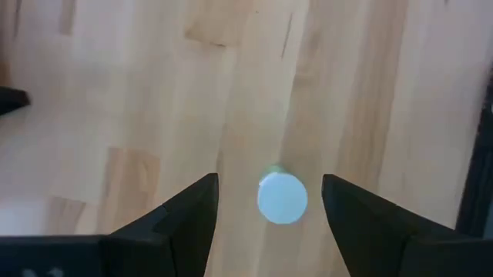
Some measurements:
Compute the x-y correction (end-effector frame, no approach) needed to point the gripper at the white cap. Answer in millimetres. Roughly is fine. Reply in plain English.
That's 7 mm to the right and 17 mm down.
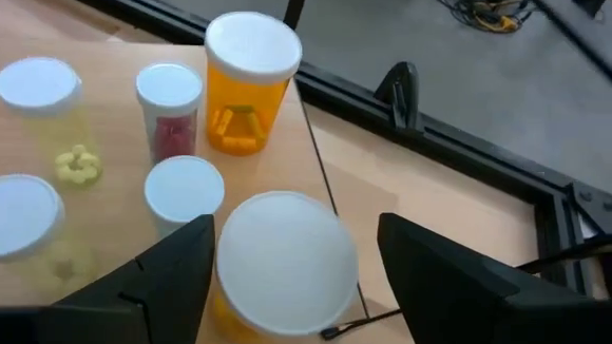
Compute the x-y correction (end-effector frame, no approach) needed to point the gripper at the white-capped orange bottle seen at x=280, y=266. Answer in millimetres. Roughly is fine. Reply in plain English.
That's 8 mm to the left and 6 mm down.
